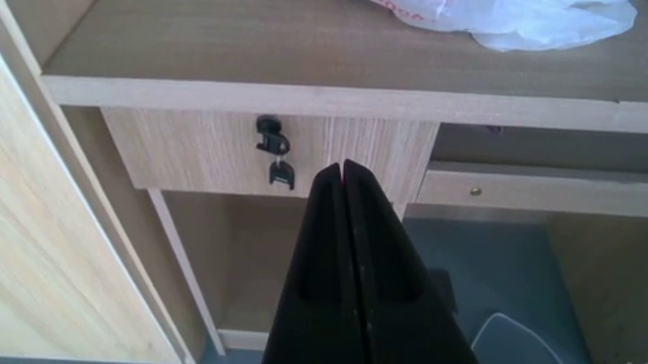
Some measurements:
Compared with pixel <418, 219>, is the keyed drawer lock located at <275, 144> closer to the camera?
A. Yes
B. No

A

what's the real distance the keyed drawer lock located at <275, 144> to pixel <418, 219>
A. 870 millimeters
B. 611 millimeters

A

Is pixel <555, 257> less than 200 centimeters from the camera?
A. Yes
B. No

A

